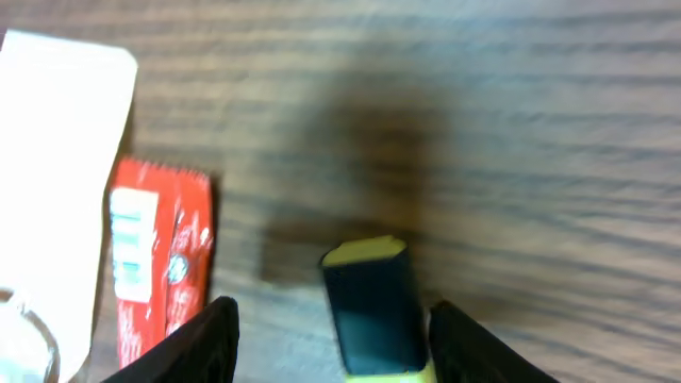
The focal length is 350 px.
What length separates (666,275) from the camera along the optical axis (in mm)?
91

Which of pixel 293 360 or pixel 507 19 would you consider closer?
pixel 507 19

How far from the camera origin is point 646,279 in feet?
0.30

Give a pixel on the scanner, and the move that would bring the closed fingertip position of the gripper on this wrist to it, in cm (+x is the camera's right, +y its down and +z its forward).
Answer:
(372,310), offset (0.9, -0.4, -0.7)

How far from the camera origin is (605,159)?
88 millimetres

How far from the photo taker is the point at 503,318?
3.93 inches

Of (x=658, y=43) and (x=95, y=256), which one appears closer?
(x=658, y=43)

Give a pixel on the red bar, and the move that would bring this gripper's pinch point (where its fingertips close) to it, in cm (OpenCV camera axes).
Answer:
(161,267), offset (-5.4, -1.1, 1.0)

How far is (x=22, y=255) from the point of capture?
4.16 inches

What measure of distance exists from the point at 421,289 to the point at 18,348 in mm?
135

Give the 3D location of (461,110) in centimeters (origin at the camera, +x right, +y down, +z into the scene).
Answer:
(3.3, -2.1, 9.2)

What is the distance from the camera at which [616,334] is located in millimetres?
95

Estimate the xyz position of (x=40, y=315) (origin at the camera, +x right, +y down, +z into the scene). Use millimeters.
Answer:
(-99, 42, 114)

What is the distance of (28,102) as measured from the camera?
0.10m

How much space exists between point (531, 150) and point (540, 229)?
0.02 m

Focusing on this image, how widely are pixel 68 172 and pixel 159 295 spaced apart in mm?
46

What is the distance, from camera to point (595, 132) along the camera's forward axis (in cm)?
8.8
